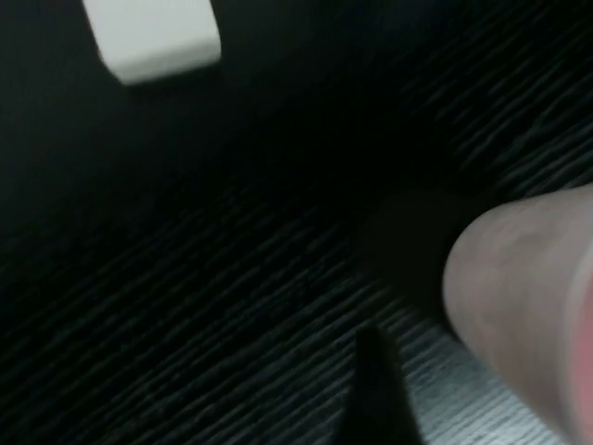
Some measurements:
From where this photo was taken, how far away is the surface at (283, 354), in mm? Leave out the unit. 204
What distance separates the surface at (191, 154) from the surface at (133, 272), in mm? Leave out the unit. 46
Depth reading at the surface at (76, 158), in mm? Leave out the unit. 197
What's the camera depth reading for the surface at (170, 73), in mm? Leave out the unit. 199
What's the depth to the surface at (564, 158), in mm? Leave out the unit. 216
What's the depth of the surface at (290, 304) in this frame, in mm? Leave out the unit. 203
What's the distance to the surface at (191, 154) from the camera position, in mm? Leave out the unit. 202
